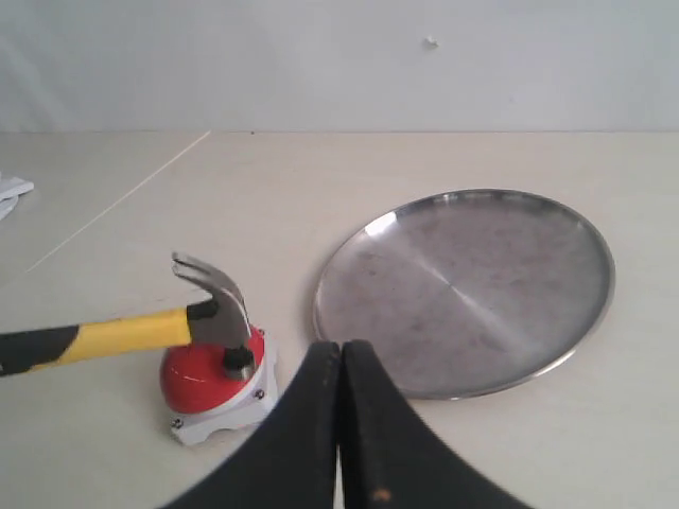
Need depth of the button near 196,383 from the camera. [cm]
about 39.2 cm

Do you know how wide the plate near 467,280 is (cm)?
about 25.6 cm

